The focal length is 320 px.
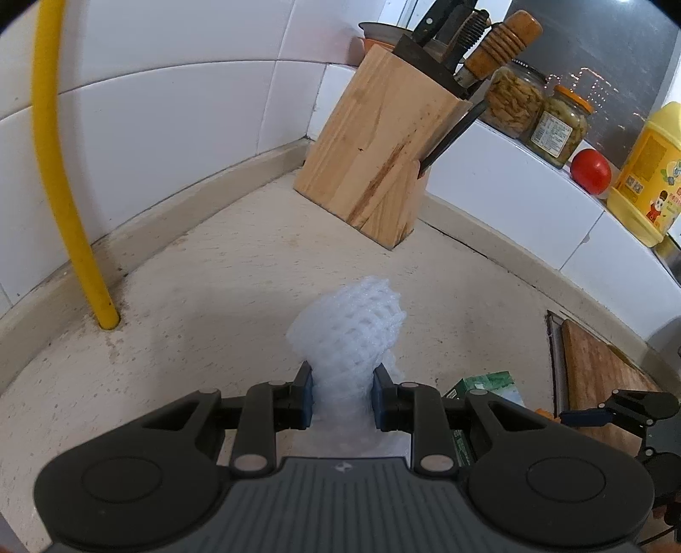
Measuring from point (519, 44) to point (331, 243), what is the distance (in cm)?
28.7

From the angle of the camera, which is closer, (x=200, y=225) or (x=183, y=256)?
(x=183, y=256)

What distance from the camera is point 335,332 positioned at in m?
0.138

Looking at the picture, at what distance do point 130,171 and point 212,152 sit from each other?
4.12 inches

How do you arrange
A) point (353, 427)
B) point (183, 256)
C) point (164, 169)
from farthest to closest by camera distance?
point (183, 256) → point (164, 169) → point (353, 427)

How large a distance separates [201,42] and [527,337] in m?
0.463

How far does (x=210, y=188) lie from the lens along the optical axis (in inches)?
12.06

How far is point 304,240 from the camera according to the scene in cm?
34.1

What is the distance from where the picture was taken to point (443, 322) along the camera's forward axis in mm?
317

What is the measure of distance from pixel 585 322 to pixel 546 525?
0.532 m

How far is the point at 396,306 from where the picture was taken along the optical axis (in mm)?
155

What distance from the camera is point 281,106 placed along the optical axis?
354mm

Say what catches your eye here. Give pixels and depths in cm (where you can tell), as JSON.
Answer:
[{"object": "tomato", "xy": [590, 171], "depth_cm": 32.9}, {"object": "white foam fruit net", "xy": [349, 336]}, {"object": "wooden knife block", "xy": [375, 162], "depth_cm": 32.7}, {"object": "yellow pipe", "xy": [54, 170]}, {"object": "yellow bottle", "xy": [651, 179]}]

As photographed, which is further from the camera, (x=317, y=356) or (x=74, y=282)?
(x=74, y=282)

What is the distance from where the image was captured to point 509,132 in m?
0.367

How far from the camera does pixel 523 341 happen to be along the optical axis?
33.7cm

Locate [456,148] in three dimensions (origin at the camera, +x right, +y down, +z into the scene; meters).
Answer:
(0.157, -0.195, 0.388)

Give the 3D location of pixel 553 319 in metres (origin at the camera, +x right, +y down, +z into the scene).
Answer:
(0.297, 0.041, 0.375)
